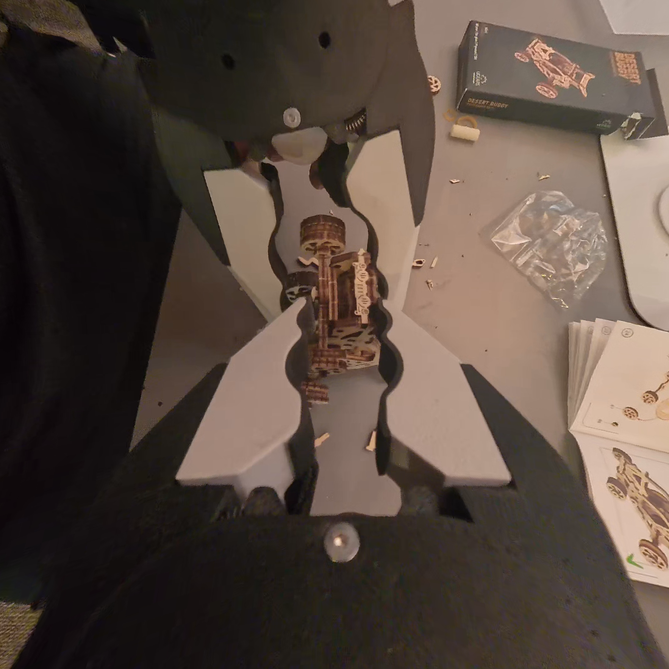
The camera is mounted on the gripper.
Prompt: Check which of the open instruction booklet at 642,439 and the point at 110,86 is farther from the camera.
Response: I think the point at 110,86.

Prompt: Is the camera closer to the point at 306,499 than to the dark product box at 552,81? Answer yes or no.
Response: yes

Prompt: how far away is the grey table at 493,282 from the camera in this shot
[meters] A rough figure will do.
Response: Roughly 0.26 meters from the viewpoint.

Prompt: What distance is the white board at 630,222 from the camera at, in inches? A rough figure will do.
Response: 11 inches.

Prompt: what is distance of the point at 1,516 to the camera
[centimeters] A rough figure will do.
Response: That's 19 centimeters.

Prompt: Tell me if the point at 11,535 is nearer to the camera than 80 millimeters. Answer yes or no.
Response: no

